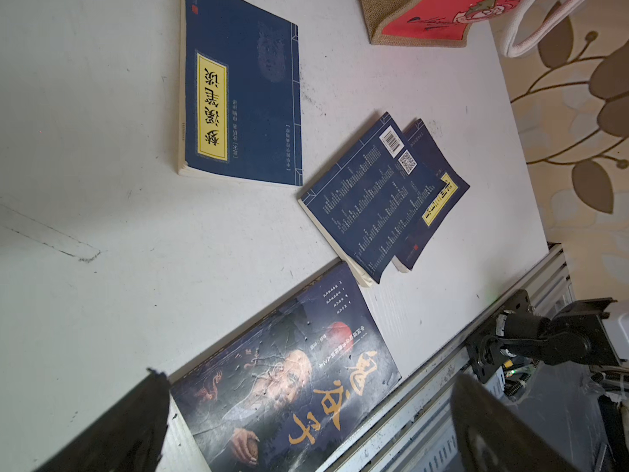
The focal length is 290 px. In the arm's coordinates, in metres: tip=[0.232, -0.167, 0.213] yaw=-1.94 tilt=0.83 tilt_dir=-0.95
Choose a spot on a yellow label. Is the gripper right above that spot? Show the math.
Yellow label: at (212, 108)
Spot straight below the gripper: (198, 323)
Error right in the image ≈ -0.005 m, after correcting for the viewing angle (in raw pixels, the point is right of the landing spot)
Error up in the image ≈ 0.188 m
Image right, in the arm's axes = (cos(yaw), sin(yaw)) = (cos(-1.94), sin(-1.94)) = (-0.361, -0.933)
Image up, in the arm's axes = (-sin(yaw), cos(yaw)) = (0.933, -0.361)
Move = error right × image right + error up × image up = -0.005 × (-0.361, -0.933) + 0.188 × (0.933, -0.361) = (0.177, -0.063) m
Goal = tip + move = (0.232, -0.167) + (0.177, -0.063) = (0.409, -0.230) m
Length of the move = √(0.177² + (-0.063)²) = 0.188 m
Lined up (within 0.02 m)? 0.188 ≥ 0.02, so no
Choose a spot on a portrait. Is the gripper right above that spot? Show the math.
Portrait: at (282, 371)
Spot straight below the gripper: (198, 323)
Error right in the image ≈ 0.080 m
Error up in the image ≈ -0.045 m
Image right, in the arm's axes = (cos(yaw), sin(yaw)) = (cos(-1.94), sin(-1.94)) = (-0.361, -0.933)
Image up, in the arm's axes = (-sin(yaw), cos(yaw)) = (0.933, -0.361)
Move = error right × image right + error up × image up = 0.080 × (-0.361, -0.933) + (-0.045) × (0.933, -0.361) = (-0.071, -0.058) m
Goal = tip + move = (0.232, -0.167) + (-0.071, -0.058) = (0.161, -0.225) m
Length of the move = √((-0.071)² + (-0.058)²) = 0.092 m
Lined up (within 0.02 m)? 0.092 ≥ 0.02, so no
